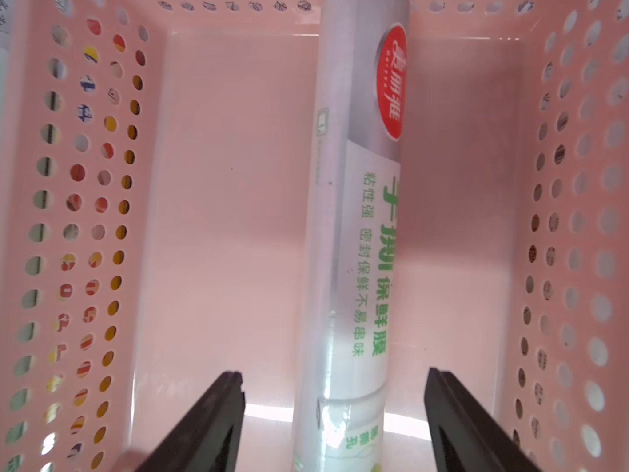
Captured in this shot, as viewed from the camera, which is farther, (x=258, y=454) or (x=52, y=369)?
(x=258, y=454)

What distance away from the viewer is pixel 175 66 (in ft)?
0.694

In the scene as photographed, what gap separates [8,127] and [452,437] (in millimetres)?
211

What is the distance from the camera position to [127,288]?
0.687 feet

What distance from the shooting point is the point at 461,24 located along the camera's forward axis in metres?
0.161

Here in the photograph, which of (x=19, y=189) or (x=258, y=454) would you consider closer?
(x=19, y=189)

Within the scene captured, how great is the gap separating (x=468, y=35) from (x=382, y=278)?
145 mm

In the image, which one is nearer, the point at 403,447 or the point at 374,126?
the point at 374,126

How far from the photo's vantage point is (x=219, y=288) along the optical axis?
0.207 metres

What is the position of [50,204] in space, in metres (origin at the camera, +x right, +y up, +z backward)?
(-0.136, 0.016, -0.163)

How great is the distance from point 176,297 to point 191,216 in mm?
53

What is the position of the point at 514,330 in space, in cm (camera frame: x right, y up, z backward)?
(11.4, -5.0, -16.5)

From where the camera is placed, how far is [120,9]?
0.581 ft

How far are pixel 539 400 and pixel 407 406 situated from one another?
71 mm

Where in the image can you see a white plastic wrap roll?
[353, 191]

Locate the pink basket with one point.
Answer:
[580, 191]

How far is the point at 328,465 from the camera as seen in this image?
0.143 meters

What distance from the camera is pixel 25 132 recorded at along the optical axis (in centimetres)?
15.0

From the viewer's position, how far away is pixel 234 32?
0.650 feet
